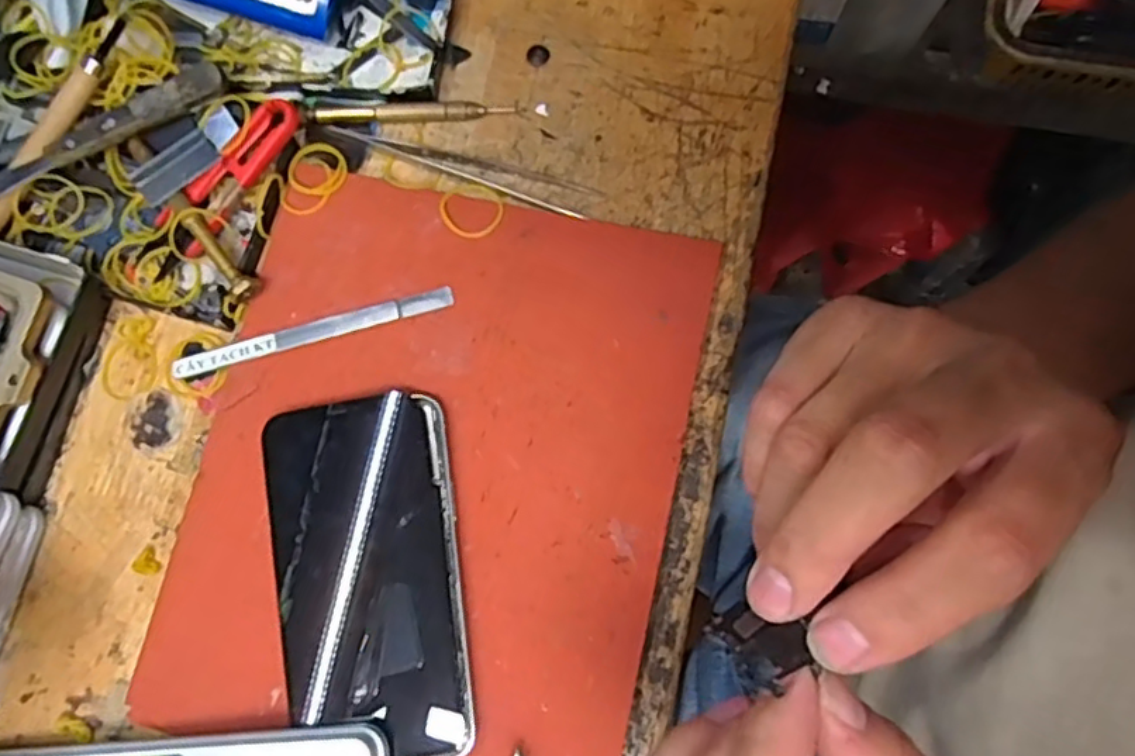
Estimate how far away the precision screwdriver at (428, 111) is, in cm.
38.5
